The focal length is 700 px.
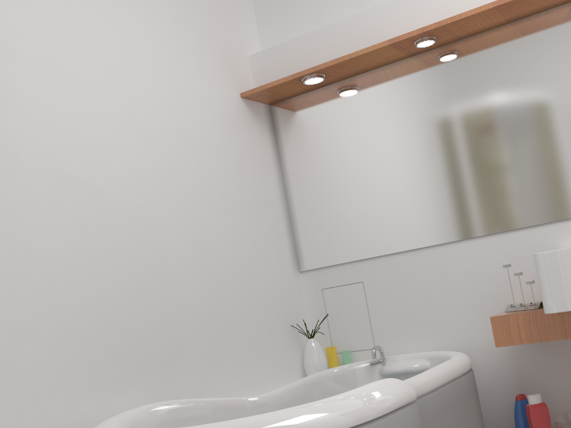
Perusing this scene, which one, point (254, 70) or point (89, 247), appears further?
point (254, 70)

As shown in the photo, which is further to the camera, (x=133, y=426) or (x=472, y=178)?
(x=472, y=178)

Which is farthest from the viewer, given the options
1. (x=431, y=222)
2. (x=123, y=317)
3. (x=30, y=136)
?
(x=431, y=222)

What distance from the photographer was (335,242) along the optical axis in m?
3.49

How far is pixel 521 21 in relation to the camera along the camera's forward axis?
9.93ft

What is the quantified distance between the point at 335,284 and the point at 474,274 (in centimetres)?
71

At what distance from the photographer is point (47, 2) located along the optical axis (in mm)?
2543

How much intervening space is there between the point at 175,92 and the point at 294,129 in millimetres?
776

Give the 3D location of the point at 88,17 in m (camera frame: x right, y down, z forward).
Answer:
(-0.74, -0.74, 2.70)

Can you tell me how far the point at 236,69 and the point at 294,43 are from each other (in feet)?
1.02

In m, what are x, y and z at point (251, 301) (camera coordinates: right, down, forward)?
(-0.15, 0.40, 3.19)

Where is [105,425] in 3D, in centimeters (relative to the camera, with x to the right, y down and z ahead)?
(-52, 62, 204)

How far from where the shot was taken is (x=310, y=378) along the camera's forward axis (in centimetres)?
304

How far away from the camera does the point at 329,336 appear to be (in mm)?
3519

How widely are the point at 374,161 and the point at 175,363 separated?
4.51 feet

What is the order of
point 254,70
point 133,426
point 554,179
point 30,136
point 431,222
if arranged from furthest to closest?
point 254,70 > point 431,222 > point 554,179 > point 30,136 > point 133,426

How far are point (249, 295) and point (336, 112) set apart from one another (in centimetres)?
102

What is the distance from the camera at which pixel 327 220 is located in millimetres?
3517

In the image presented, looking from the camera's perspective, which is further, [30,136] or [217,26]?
[217,26]

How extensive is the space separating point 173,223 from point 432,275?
1218 mm

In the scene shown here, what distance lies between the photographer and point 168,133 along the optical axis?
295 cm

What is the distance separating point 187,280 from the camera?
285cm

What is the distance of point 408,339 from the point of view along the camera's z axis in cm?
329
